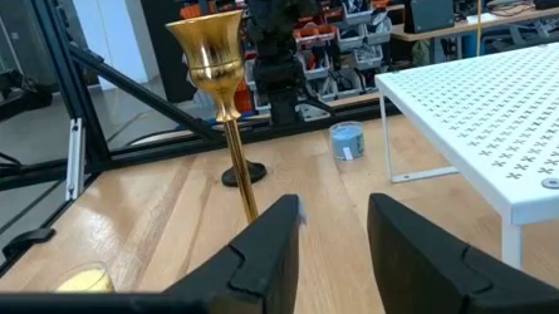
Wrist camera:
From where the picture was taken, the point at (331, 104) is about 837 mm away.
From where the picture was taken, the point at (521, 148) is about 227 mm away.
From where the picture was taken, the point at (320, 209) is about 487 mm away.
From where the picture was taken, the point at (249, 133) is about 759 mm away.
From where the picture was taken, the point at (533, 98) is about 300 mm away.
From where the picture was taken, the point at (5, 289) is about 464 mm away.
